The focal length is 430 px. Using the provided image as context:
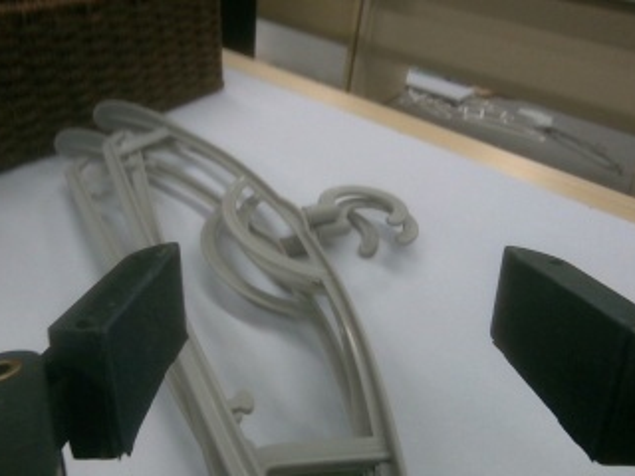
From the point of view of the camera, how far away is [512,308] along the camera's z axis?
0.322 ft

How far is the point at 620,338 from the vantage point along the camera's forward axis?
0.070 metres

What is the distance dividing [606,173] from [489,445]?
191.6 centimetres

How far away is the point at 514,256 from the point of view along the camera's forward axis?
97mm

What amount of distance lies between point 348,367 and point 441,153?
0.283 m

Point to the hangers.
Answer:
(276, 298)

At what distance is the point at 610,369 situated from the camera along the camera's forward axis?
7.2 centimetres

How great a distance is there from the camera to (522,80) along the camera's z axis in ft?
4.738

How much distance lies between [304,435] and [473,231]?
0.218 metres

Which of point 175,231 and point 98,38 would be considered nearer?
point 175,231

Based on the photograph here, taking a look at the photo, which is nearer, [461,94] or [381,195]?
[381,195]

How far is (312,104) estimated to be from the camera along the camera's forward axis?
1.672 ft

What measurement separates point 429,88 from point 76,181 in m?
2.131

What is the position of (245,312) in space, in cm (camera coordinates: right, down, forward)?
(-4.5, 4.6, 26.6)

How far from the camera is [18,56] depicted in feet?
1.051

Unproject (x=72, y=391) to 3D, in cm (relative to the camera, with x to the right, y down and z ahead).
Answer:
(-3.8, 2.4, 6.5)

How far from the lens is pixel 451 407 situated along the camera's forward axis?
9.21 inches

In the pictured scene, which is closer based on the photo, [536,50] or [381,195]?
[381,195]
